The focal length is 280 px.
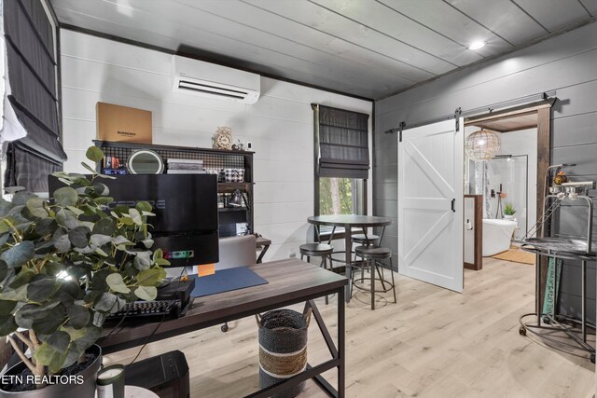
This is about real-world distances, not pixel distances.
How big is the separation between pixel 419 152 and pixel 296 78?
1962 millimetres

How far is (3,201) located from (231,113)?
9.57ft

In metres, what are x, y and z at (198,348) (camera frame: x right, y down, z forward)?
(-0.83, 1.23, 2.32)

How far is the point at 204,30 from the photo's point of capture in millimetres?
2623

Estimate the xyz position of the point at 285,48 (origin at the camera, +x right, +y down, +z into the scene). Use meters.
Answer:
(-0.13, -1.59, 2.98)

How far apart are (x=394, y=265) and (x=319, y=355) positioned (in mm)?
2528

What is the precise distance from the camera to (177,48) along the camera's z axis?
296 centimetres

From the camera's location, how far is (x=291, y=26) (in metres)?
2.58

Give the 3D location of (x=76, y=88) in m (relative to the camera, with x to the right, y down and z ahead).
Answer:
(-2.05, -1.03, 2.60)

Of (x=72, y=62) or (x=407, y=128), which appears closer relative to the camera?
(x=72, y=62)

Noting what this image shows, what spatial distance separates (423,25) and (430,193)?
2.02 metres

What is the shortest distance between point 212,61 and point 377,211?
318 centimetres

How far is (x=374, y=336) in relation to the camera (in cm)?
246

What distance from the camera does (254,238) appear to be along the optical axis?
2166 millimetres

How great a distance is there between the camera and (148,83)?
292 cm

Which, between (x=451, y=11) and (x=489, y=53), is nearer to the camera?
(x=451, y=11)

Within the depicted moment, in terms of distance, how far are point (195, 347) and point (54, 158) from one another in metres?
1.90

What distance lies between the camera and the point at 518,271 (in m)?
4.20

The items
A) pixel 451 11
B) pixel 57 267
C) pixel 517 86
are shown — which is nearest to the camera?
pixel 57 267

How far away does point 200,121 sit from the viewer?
10.5 ft

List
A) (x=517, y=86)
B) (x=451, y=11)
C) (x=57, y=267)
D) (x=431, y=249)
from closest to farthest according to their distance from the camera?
1. (x=57, y=267)
2. (x=451, y=11)
3. (x=517, y=86)
4. (x=431, y=249)

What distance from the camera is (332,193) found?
440 cm

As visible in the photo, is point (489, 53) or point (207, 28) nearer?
point (207, 28)
